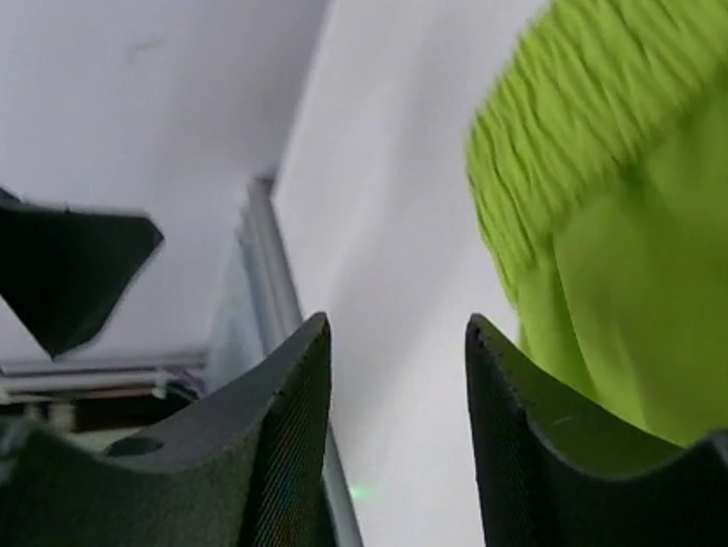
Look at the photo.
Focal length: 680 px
> Could you estimate how far the spot at pixel [12, 61] is from the camera?
A: 425.6 cm B: 102.5 cm C: 50.3 cm D: 208.8 cm
C: 50.3 cm
> Checking: how far is the spot at pixel [441, 248] from my camera right now?
A: 32.0 cm B: 16.8 cm
A: 32.0 cm
> Could you estimate how far the spot at pixel [85, 139] is from the camera?
A: 57.2 cm B: 27.3 cm
A: 57.2 cm
> Is the spot at pixel [28, 277] in excess of 10 cm from the lens?
A: Yes B: No
A: Yes
> Please estimate how far the spot at pixel [85, 139] lies from the spot at pixel [28, 277].
A: 60.1 cm B: 33.7 cm
B: 33.7 cm
